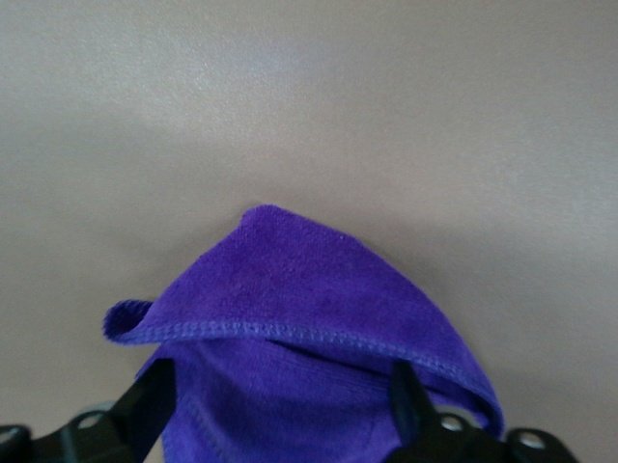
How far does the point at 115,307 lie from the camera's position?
15.4 cm

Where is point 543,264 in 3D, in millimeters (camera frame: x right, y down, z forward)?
(101, 14, 161)

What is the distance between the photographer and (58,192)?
165 millimetres

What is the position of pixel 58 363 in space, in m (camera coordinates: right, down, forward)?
(-0.123, 0.063, 0.180)

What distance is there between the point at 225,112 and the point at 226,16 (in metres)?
0.037

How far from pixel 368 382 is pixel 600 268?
11.3cm

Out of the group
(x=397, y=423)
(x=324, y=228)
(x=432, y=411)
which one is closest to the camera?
(x=432, y=411)

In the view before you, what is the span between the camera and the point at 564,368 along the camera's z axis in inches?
6.67

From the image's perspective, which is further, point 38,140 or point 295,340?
point 38,140

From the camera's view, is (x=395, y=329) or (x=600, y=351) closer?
(x=395, y=329)

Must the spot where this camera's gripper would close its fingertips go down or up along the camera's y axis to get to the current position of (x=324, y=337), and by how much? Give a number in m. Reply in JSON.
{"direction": "up", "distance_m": 0.025}

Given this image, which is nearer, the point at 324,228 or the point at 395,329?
the point at 395,329

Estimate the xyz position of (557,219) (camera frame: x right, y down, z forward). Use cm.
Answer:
(10.5, -0.6, 15.8)

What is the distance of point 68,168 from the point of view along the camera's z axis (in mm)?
163

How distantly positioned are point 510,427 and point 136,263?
191 millimetres

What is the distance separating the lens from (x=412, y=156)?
15.6cm

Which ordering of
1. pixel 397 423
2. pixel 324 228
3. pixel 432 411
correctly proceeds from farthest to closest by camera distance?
pixel 324 228 → pixel 397 423 → pixel 432 411

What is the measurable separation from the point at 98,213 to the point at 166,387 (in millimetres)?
82

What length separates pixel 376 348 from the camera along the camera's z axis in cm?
12.6

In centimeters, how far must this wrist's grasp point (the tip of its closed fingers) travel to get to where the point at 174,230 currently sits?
7.9

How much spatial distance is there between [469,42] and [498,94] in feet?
0.077

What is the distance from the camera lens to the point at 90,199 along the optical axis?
6.48 inches

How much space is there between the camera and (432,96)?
0.151 meters

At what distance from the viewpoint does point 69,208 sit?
0.544 feet

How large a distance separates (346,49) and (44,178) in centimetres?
14.2

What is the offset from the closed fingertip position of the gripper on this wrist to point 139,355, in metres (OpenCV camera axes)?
(-0.071, -0.001, 0.013)

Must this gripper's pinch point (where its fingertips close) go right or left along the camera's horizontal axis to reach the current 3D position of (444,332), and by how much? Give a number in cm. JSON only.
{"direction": "right", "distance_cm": 6.0}
